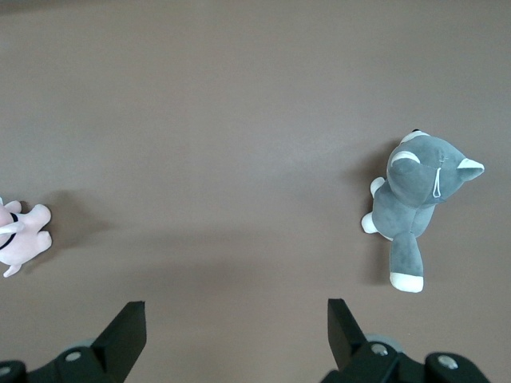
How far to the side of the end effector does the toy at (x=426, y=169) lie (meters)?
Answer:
Approximately 0.270 m to the right.
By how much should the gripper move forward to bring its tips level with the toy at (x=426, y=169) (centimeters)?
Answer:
30.8 cm or so.
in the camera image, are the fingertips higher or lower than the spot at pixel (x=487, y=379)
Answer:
In the camera image, the fingertips appear higher than the spot at pixel (x=487, y=379).
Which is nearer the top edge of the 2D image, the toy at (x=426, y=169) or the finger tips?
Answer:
The toy at (x=426, y=169) is nearer the top of the 2D image than the finger tips.
